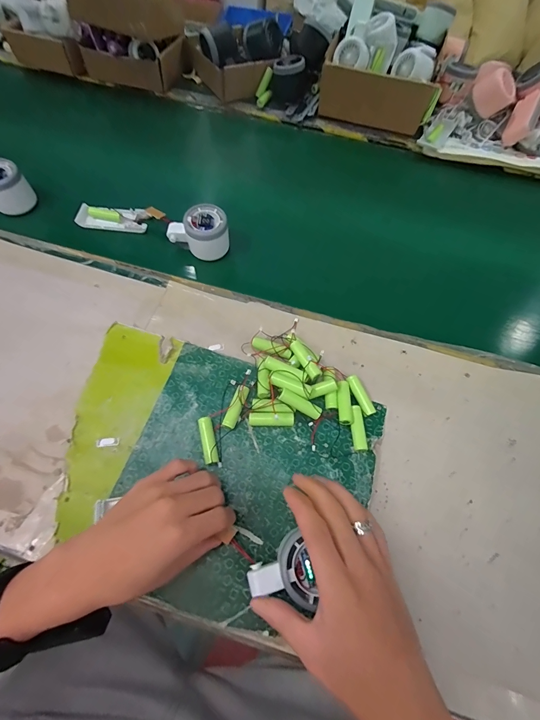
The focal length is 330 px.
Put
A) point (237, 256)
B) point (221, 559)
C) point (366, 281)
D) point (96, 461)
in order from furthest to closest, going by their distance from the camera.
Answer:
point (237, 256) > point (366, 281) > point (96, 461) > point (221, 559)

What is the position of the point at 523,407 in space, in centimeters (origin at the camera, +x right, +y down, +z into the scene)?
(29.8, 5.6, 38.3)

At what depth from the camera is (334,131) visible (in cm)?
60.6

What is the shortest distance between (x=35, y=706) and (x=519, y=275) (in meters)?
0.948

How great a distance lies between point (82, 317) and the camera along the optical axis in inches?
16.37

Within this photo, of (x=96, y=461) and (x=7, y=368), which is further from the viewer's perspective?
(x=7, y=368)

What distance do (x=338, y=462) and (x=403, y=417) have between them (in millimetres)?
95

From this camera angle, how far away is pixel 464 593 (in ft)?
0.989

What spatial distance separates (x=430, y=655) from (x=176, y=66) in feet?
3.154

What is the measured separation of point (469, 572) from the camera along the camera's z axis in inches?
12.16

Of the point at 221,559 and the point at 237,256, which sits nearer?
the point at 221,559

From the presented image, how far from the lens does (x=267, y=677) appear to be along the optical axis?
0.426m

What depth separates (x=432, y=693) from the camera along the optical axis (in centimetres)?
20.3

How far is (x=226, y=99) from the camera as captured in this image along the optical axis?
0.617 meters

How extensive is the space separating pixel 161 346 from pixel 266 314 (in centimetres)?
13.6

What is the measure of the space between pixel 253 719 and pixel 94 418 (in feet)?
1.369

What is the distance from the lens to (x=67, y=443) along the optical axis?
1.132ft

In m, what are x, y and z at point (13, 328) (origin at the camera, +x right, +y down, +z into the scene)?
(-0.319, -0.040, 0.405)

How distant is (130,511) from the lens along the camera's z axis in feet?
0.831

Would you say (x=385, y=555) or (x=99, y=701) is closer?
(x=385, y=555)

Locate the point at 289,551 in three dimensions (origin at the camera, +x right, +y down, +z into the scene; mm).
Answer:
(16, 156, 266)

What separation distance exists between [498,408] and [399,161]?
48.8cm

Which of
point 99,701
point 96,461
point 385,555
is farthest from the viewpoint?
point 99,701
